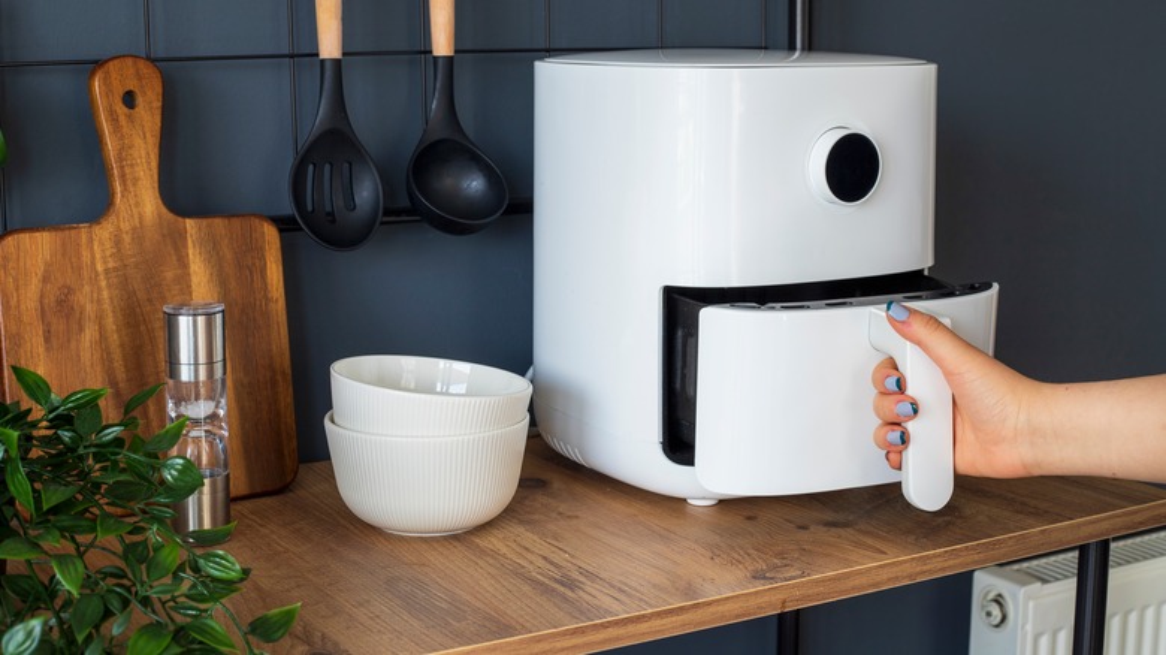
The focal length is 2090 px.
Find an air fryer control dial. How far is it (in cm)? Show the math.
Location: (845, 166)
Edge pixels: (840, 204), (848, 127)
Size in the image = √((848 - 840)² + (204 - 127)²) = 77 px
Physical size ≈ 5.3 cm
Depth = focal length × physical size / size in the image = 2090 × 5.3 / 77 = 143.9 cm
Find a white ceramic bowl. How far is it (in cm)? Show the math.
Location: (426, 477)
Edge pixels: (337, 477), (517, 476)
Size in the image = √((517 - 337)² + (477 - 476)²) = 180 px
Physical size ≈ 12.4 cm
Depth = focal length × physical size / size in the image = 2090 × 12.4 / 180 = 144.0 cm
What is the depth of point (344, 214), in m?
1.58
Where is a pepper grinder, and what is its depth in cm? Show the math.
Location: (199, 407)
Edge pixels: (193, 302), (208, 527)
Size in the image = √((208 - 193)² + (527 - 302)²) = 225 px
Physical size ≈ 15.3 cm
Depth = focal length × physical size / size in the image = 2090 × 15.3 / 225 = 142.1 cm
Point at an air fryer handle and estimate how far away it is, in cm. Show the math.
Location: (926, 425)
Edge pixels: (884, 311), (942, 507)
Size in the image = √((942 - 884)² + (507 - 311)²) = 204 px
Physical size ≈ 13.8 cm
Depth = focal length × physical size / size in the image = 2090 × 13.8 / 204 = 141.4 cm
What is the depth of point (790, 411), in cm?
141.4
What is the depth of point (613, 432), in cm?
150.6
